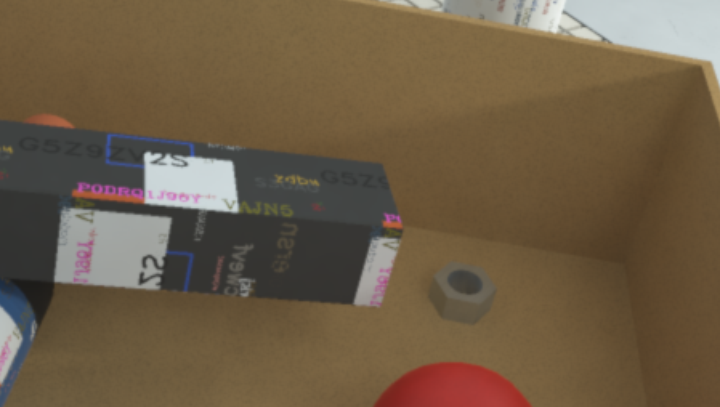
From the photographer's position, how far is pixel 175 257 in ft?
1.321

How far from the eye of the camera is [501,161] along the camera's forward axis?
527 millimetres

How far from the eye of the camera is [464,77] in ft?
1.645

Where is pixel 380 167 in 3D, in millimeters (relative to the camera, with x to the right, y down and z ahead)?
(8, -14, 444)

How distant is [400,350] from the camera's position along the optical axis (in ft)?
1.594

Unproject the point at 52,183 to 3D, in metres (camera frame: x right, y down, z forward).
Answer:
(-0.105, -0.007, 0.384)

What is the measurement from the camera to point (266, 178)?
0.418 metres

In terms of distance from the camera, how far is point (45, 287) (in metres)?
0.432

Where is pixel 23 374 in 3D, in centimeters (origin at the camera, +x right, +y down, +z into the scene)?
(-13.3, 6.7, 44.4)

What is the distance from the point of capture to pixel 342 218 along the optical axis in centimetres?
40.7

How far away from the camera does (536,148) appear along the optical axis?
52.1 cm

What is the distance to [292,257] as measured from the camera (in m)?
0.411
